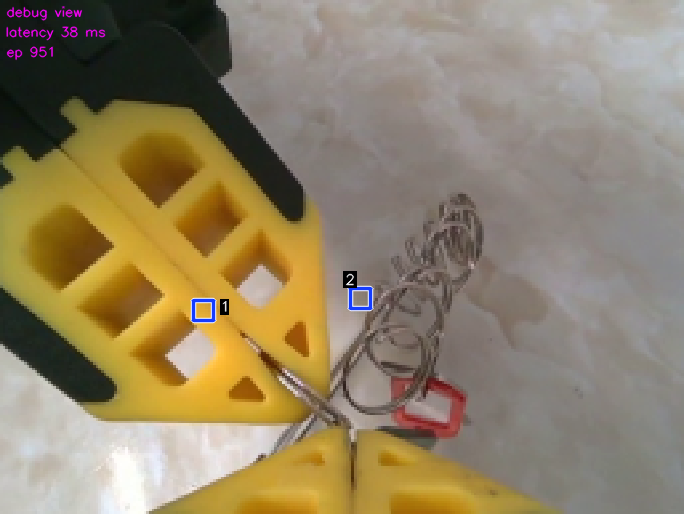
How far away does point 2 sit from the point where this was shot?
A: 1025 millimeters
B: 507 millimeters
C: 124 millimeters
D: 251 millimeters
D: 251 millimeters
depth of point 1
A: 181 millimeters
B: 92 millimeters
B: 92 millimeters
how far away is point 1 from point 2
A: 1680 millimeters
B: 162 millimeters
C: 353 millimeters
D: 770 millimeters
B: 162 millimeters
